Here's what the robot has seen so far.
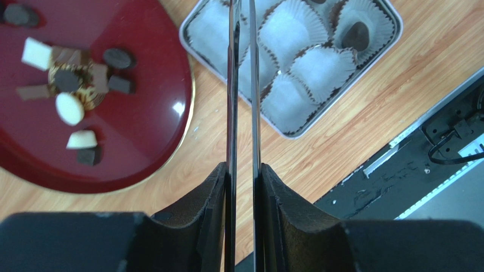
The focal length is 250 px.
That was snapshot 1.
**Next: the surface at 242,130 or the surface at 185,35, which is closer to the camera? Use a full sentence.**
Comparing the surface at 242,130 and the surface at 185,35, the smaller distance from the camera belongs to the surface at 185,35.

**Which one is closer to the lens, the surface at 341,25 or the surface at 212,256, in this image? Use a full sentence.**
Between the surface at 341,25 and the surface at 212,256, the one more in the foreground is the surface at 212,256.

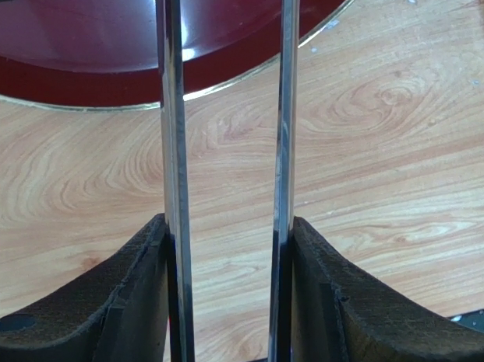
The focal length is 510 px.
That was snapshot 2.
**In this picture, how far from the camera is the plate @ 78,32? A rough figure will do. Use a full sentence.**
Seen from the camera, the plate @ 78,32 lies at a depth of 23 cm.

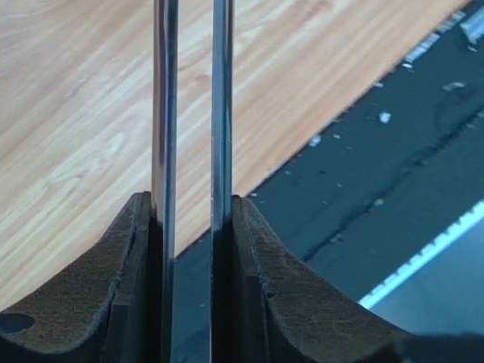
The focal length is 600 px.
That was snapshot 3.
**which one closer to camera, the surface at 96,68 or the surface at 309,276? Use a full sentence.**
Of the surface at 96,68 and the surface at 309,276, the shallower in depth is the surface at 309,276.

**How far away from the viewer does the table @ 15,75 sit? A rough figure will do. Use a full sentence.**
The table @ 15,75 lies at roughly 29 cm from the camera.

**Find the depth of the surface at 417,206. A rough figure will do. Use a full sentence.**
The distance from the camera to the surface at 417,206 comes out to 39 cm.

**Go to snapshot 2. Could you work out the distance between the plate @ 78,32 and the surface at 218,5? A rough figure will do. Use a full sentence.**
From the plate @ 78,32 to the surface at 218,5 it is 7 cm.

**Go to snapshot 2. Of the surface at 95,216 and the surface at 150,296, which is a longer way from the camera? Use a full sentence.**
Of the pair the surface at 95,216 and the surface at 150,296, the one farther out is the surface at 95,216.

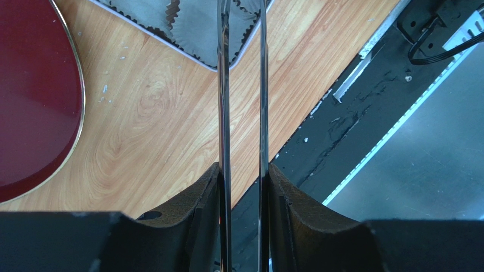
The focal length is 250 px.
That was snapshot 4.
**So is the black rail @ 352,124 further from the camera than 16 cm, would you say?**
yes

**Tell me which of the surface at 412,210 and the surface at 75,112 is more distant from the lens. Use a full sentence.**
Of the surface at 412,210 and the surface at 75,112, the more distant from the viewpoint is the surface at 412,210.

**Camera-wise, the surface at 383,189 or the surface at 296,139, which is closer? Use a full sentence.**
Of the surface at 383,189 and the surface at 296,139, the camera is closer to the surface at 296,139.

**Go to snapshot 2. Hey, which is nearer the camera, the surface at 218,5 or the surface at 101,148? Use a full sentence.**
In the depth comparison of the surface at 218,5 and the surface at 101,148, the closer one is the surface at 218,5.

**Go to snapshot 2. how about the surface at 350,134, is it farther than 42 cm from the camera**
no

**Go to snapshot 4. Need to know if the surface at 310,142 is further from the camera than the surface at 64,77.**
yes

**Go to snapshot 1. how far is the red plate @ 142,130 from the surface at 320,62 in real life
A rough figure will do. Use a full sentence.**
The red plate @ 142,130 lies at a distance from the surface at 320,62 of about 25 cm.

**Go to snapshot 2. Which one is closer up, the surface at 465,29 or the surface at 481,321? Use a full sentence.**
Of the surface at 465,29 and the surface at 481,321, the one in front from the camera's view is the surface at 465,29.

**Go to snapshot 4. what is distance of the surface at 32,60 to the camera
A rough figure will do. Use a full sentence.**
The estimated depth of the surface at 32,60 from the camera is 23 cm.

